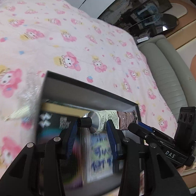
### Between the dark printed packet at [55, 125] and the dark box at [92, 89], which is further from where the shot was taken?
dark box

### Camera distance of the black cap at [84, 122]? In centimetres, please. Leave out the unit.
11.3

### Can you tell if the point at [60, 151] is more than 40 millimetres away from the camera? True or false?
True.

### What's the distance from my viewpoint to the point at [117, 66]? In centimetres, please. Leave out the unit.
50.8

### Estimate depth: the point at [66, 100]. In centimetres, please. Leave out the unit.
22.5

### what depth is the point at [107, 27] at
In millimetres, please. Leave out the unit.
746

